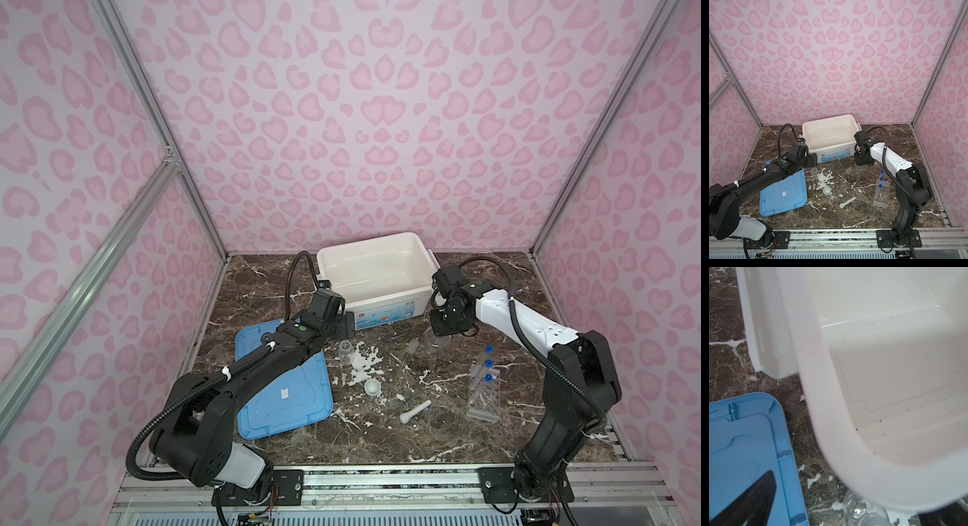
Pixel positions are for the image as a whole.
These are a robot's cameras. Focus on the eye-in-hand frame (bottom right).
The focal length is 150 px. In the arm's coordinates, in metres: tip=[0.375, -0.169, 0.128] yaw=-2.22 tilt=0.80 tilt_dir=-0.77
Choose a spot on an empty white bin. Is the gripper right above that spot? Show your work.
Empty white bin: at (843, 423)
Going straight down, the gripper lands at: (831, 463)
Gap right in the image: about -0.006 m (as if seen from straight overhead; perspective puts the point's pixel right of the landing spot)
Gap up in the image: about 0.026 m
Image right, in the arm's axes = (cos(yaw), sin(yaw)) = (cos(-2.22), sin(-2.22)) = (-0.605, -0.797)
Image up, in the arm's axes = (-sin(yaw), cos(yaw)) = (0.797, -0.605)
Move = gap right * image right + gap up * image up = -0.006 * (-0.605, -0.797) + 0.026 * (0.797, -0.605) = (0.024, -0.011) m
Goal = tip + move = (0.375, -0.169) + (0.024, -0.011) = (0.399, -0.180) m
Length of the move = sqrt(0.024^2 + (-0.011)^2) = 0.026 m
Lined up (within 0.02 m)? 0.026 >= 0.02, so no
